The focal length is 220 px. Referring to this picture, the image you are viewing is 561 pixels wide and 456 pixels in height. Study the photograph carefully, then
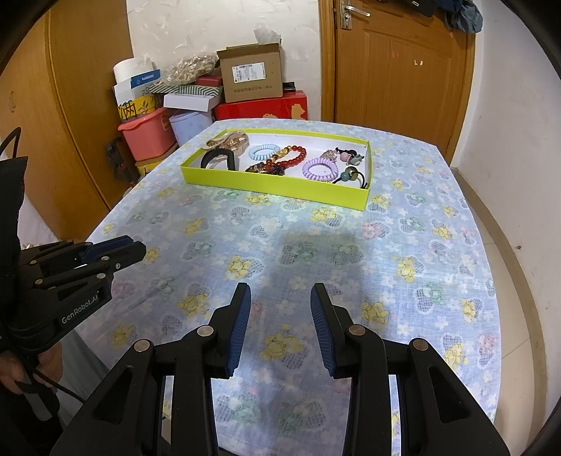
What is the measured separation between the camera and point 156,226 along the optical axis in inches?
10.20

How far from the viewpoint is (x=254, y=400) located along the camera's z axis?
0.126 m

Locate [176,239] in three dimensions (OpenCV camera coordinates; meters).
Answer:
(-0.124, 0.005, 0.241)

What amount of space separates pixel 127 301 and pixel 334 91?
1.089 m

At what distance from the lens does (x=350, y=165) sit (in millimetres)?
316

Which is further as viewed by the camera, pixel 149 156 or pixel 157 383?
pixel 149 156

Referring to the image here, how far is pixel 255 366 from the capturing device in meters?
0.145

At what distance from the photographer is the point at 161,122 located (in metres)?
0.735

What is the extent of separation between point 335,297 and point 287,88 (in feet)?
3.211

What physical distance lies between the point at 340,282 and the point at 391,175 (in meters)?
0.217

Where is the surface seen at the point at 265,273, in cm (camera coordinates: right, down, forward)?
(-1.2, 3.7, 20.3)

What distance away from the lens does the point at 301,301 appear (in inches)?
7.13

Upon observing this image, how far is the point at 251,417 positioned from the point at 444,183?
16.32 inches

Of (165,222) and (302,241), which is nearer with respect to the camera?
(302,241)

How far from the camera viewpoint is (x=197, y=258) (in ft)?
0.721

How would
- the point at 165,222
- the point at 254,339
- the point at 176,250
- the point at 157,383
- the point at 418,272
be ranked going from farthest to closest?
the point at 165,222
the point at 176,250
the point at 418,272
the point at 254,339
the point at 157,383

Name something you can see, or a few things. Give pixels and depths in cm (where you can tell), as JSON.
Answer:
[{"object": "red bead bracelet", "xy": [291, 158]}, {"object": "purple coil hair tie", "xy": [319, 168]}, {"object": "wooden cabinet", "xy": [63, 105]}, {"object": "blue coil hair tie", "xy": [262, 151]}, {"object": "black clip", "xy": [219, 158], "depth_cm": 34.5}, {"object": "lime green box", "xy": [273, 186], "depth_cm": 26.9}]

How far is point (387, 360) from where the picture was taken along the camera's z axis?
62 mm
